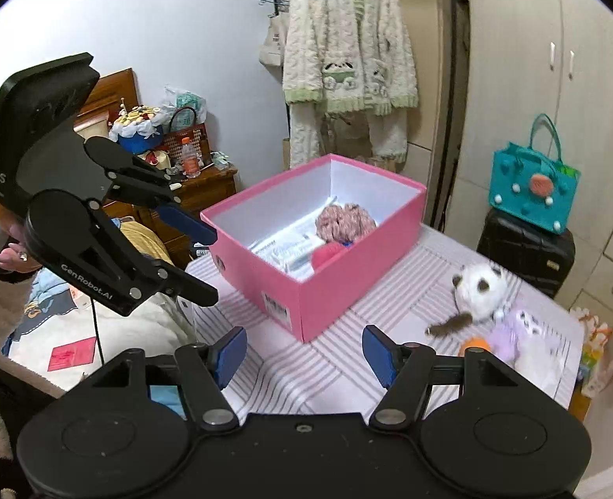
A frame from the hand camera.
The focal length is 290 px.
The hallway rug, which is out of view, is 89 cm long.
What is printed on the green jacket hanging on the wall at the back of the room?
The hanging jacket is mainly cream, not green; it has an animal design

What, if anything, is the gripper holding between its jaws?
Nothing

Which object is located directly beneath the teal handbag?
A black suitcase

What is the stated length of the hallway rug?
89 cm

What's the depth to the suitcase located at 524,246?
75.1 cm

